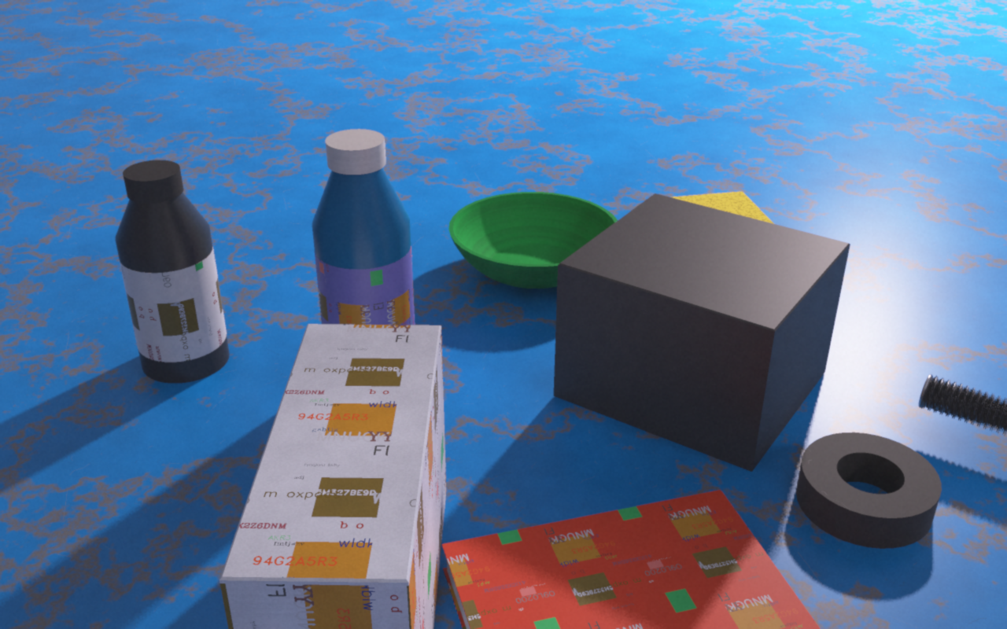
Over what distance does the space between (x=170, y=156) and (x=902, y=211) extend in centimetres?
61.8

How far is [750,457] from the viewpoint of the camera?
1.736ft

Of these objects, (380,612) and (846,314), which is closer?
(380,612)

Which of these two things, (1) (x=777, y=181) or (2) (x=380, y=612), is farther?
(1) (x=777, y=181)

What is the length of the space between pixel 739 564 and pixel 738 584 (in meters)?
0.01

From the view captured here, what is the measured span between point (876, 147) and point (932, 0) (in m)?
0.60

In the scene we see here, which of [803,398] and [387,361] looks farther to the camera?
[803,398]

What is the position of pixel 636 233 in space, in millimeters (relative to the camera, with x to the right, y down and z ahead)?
(75, -45, 577)

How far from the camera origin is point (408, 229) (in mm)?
545

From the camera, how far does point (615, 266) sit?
1.784ft

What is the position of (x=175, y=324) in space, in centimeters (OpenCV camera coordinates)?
(-18.5, 0.6, 58.1)

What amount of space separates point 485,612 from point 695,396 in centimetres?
16.9

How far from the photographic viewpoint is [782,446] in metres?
0.55

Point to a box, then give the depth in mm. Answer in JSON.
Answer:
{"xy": [698, 325], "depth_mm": 512}

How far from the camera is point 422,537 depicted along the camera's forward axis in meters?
0.38

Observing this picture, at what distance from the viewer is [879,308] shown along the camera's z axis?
679mm

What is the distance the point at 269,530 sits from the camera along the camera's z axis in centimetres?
35.1

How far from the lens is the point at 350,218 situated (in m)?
0.52
